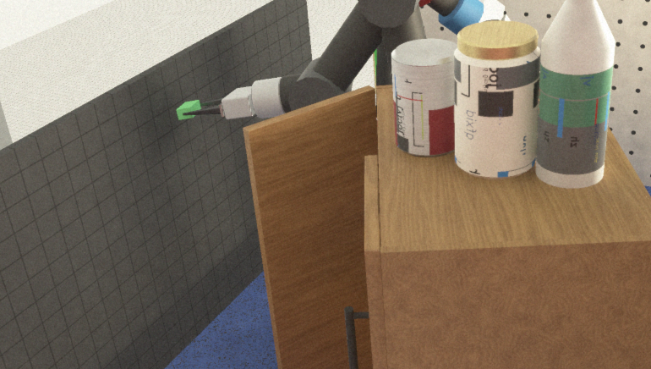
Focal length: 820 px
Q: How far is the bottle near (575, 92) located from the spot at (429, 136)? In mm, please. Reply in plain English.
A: The straight-line distance between the bottle near (575, 92) and the spot at (429, 136) is 168 mm.
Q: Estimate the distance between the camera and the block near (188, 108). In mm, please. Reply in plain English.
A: From the lens, the block near (188, 108) is about 1589 mm away.
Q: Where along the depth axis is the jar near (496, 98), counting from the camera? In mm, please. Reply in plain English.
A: The jar near (496, 98) sits 783 mm from the camera.
